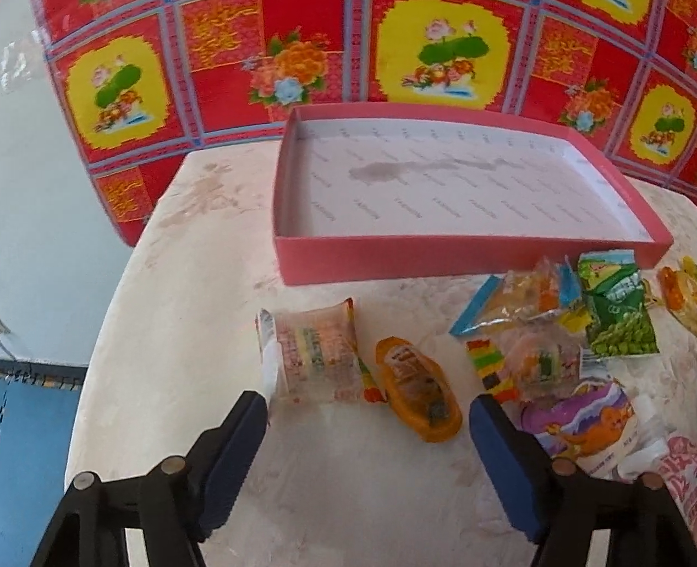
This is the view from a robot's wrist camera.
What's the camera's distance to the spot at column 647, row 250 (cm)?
16.5 cm
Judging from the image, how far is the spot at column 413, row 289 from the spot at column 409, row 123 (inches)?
7.0 in
